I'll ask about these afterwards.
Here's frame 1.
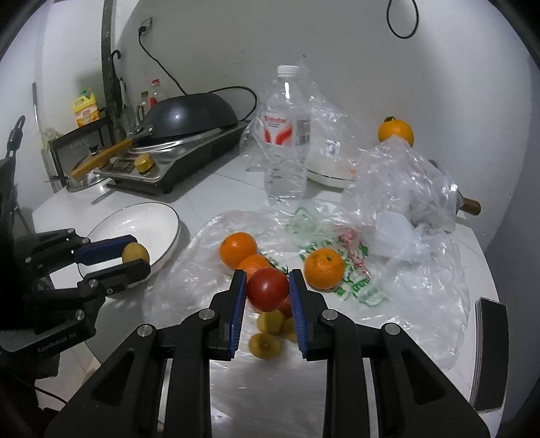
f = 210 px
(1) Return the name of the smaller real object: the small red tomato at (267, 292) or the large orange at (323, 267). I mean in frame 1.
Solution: The small red tomato.
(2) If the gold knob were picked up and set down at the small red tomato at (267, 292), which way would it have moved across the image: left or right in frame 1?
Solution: Right.
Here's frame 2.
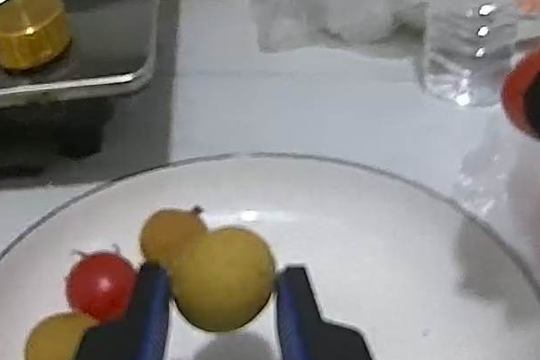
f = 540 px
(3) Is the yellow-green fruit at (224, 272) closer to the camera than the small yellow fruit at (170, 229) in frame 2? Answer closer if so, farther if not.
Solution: Closer.
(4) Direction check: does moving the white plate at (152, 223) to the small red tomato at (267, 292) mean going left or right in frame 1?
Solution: Right.
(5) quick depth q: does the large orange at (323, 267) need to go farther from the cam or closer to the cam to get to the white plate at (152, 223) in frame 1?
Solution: Farther.
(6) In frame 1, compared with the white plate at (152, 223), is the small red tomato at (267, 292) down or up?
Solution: Down.
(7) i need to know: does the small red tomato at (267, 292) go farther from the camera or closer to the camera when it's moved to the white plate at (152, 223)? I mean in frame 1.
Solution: Farther.
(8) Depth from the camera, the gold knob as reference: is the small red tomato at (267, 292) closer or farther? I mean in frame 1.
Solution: Closer.
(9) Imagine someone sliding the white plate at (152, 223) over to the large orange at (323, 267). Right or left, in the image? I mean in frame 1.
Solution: Right.
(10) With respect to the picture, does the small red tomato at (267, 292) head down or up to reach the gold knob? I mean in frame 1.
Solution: Up.
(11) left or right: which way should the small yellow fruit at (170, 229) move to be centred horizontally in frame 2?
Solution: Right.
